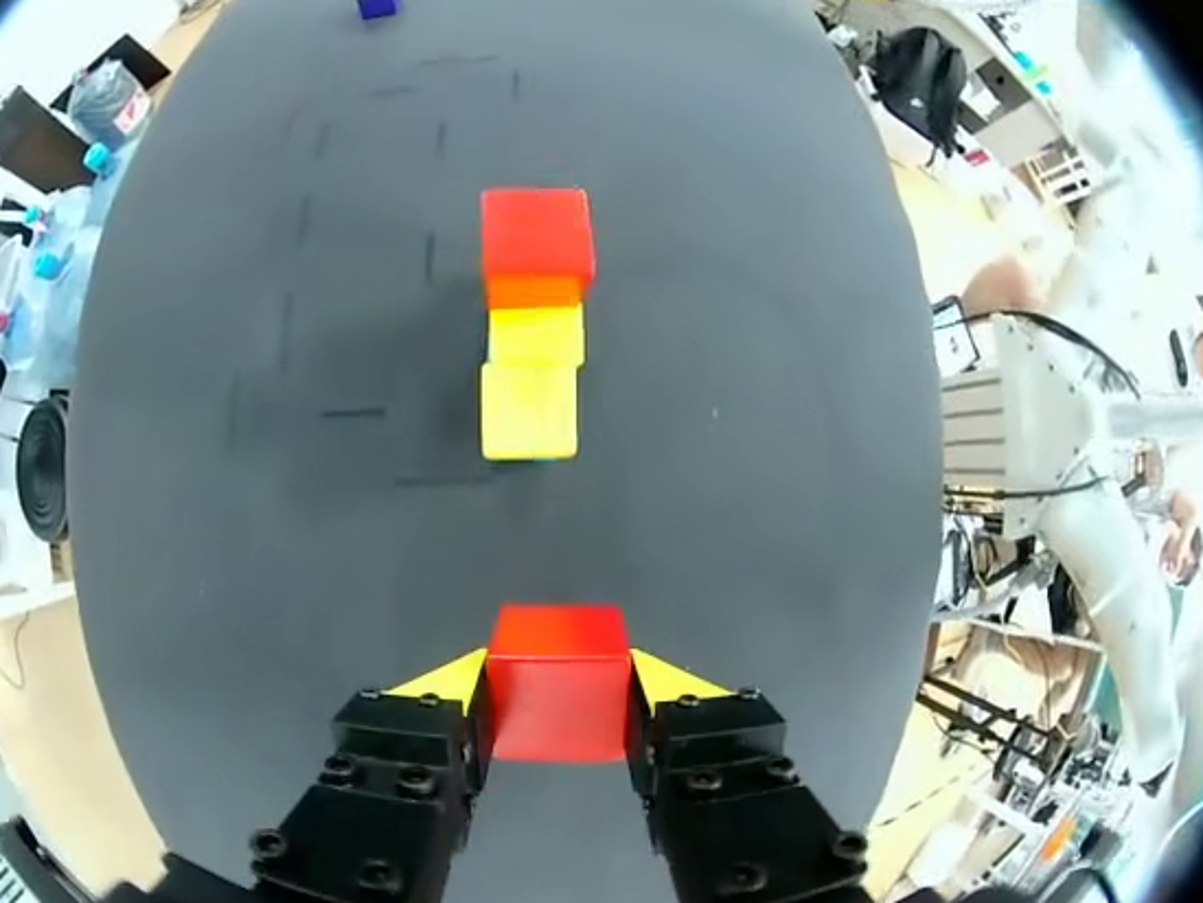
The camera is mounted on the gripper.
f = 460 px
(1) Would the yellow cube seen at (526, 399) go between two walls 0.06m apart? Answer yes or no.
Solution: Yes.
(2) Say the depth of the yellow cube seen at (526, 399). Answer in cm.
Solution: I'd estimate 14.7cm.
